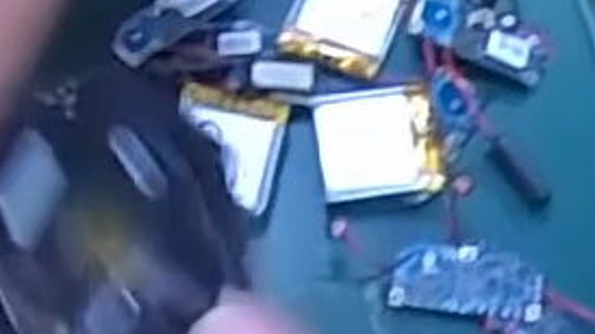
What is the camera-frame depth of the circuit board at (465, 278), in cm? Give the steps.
Edges: (388, 272), (545, 290)
True size parallel to the image plane ≈ 3.0 cm
Apparent size = √((545 - 388)² + (290 - 272)²) = 158 px
Focal length ≈ 1240 px
Distance = focal length · true size / apparent size = 1240 · 3.0 / 158 = 23.5 cm
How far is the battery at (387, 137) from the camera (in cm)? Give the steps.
Edges: (317, 152), (442, 139)
True size parallel to the image plane ≈ 2.5 cm
Apparent size = √((442 - 317)² + (152 - 139)²) = 126 px
Distance = focal length · true size / apparent size = 1240 · 2.5 / 126 = 24.6 cm
